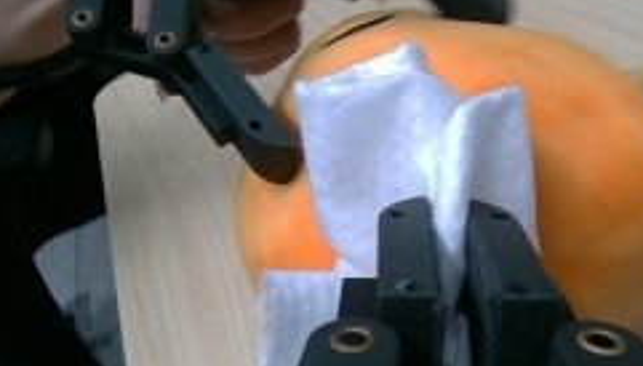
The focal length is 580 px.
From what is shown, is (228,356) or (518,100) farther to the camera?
(228,356)

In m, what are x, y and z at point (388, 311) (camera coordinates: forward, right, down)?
(0.073, 0.009, 0.016)

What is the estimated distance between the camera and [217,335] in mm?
255

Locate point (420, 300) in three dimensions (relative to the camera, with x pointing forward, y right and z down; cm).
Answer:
(7.1, 1.2, 1.5)

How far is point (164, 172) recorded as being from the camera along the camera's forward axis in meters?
0.384

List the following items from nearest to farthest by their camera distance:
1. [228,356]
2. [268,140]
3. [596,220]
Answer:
[596,220], [268,140], [228,356]

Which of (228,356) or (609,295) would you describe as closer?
(609,295)

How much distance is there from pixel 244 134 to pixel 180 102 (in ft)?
1.027

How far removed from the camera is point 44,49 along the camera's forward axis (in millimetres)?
291

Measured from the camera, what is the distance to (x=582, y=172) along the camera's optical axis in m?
0.124

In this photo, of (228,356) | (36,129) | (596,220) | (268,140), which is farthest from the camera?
(36,129)

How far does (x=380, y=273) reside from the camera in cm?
7.8

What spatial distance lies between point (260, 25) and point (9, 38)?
136 mm

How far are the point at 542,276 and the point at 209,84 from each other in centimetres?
11.1

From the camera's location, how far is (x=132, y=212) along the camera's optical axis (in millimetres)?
365

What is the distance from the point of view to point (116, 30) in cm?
17.4

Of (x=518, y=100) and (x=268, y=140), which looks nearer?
(x=518, y=100)

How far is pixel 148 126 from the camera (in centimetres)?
44.4

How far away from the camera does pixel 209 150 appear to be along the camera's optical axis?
37.6cm

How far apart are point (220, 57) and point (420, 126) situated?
76mm

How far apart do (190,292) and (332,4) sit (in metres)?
0.277

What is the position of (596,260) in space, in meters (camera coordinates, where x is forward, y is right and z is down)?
(0.123, 0.062, 0.017)
